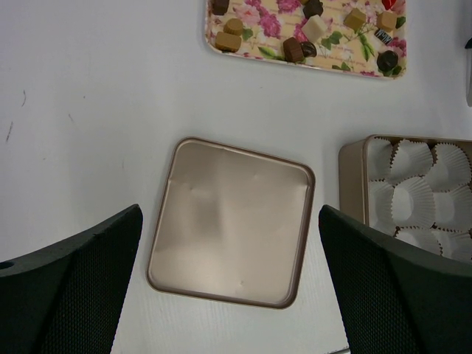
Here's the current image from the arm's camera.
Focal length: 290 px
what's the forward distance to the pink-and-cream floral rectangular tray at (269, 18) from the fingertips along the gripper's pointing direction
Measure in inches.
About 13.3 inches.
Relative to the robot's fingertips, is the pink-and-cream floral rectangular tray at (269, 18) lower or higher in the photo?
Higher.
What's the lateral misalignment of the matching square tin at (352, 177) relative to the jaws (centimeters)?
15.3 centimeters to the right.
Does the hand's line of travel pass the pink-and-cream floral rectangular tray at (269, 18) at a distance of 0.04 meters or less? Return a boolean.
False
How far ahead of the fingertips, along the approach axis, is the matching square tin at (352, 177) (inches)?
About 6.1 inches.
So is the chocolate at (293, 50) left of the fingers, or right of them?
Right.
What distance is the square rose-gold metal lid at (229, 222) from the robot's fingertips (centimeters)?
About 21.6 centimeters.
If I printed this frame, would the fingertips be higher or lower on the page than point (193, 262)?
Higher.
